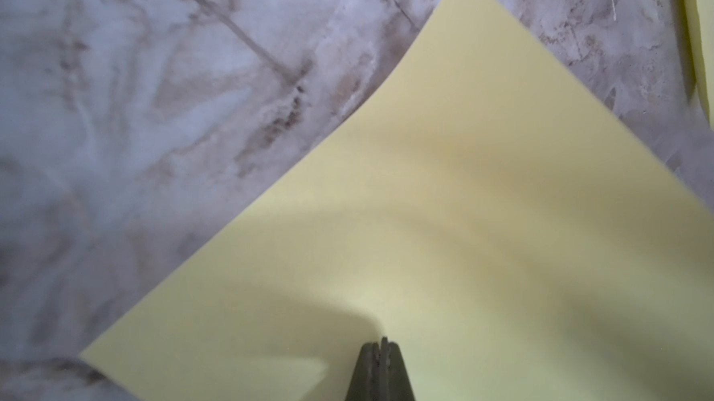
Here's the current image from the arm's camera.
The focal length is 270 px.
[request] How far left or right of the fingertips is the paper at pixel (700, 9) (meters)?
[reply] right by 0.226
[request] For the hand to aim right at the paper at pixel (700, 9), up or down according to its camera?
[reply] up
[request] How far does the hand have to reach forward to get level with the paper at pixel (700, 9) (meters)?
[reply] 0.165
